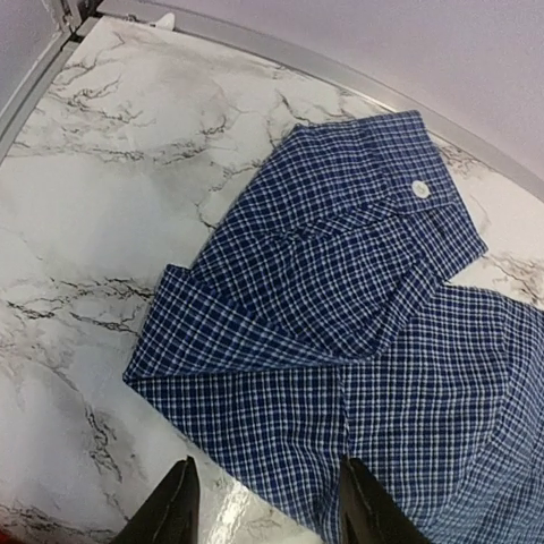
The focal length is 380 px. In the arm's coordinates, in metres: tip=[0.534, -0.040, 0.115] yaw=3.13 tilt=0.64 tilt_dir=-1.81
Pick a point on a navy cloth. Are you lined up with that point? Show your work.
Navy cloth: at (285, 289)
Going straight down, the gripper lands at: (240, 419)
Gap right in the image ≈ 0.023 m
Gap up in the image ≈ 0.065 m
Image right, in the arm's axes = (cos(yaw), sin(yaw)) = (cos(3.13), sin(3.13)) = (-1.000, 0.012)
Image up, in the arm's axes = (-sin(yaw), cos(yaw)) = (-0.012, -1.000)
Move = gap right × image right + gap up × image up = 0.023 × (-1.000, 0.012) + 0.065 × (-0.012, -1.000) = (-0.024, -0.065) m
New position = tip + move = (0.534, -0.040) + (-0.024, -0.065) = (0.510, -0.105) m
Length of the move = √((-0.024)² + (-0.065)²) = 0.069 m
Lined up (within 0.02 m)? 0.069 ≥ 0.02, so no
